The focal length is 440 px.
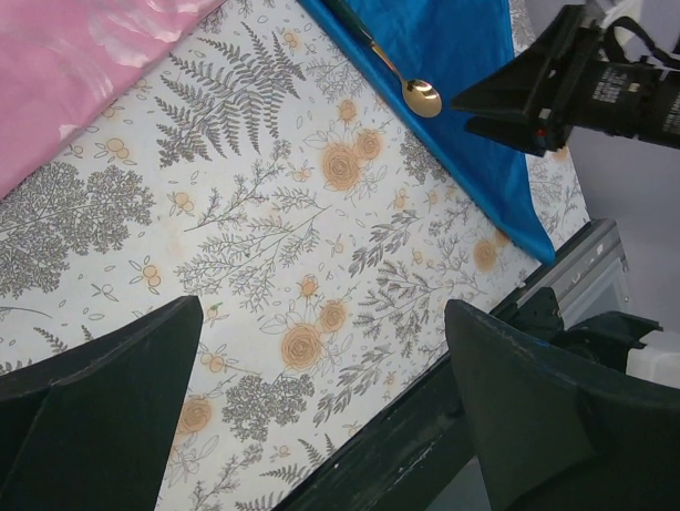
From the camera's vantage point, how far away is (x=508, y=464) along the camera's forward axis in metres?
0.10

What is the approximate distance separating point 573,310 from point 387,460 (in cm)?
36.3

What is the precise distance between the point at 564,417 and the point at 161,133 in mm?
331

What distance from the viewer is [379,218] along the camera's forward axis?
44.0 centimetres

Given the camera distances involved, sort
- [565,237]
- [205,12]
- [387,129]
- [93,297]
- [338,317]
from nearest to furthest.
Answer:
[93,297]
[205,12]
[338,317]
[387,129]
[565,237]

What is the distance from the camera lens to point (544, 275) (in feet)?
1.93

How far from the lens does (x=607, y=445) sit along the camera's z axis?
65 millimetres

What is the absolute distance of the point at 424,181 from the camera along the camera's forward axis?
1.553 ft

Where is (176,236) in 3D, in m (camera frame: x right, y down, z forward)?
(-0.127, -0.015, 0.334)

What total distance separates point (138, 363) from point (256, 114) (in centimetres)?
30.9

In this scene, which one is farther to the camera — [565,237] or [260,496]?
[565,237]

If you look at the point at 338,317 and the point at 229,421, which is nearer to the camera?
the point at 229,421

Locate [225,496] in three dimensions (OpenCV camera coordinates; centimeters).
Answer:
(-9.4, 19.8, 35.2)

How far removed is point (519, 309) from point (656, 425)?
0.53m

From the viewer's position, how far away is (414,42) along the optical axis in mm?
464

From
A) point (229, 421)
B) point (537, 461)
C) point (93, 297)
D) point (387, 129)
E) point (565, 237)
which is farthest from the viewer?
point (565, 237)

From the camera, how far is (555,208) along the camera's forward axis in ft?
1.98

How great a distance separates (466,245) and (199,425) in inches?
13.41

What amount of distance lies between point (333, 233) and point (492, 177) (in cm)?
23.4

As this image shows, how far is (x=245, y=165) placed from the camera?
364 mm

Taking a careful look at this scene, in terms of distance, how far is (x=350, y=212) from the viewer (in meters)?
0.42

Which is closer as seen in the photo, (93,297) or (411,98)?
(93,297)

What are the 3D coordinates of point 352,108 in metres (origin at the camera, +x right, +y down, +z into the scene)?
(0.012, -0.144, 0.424)
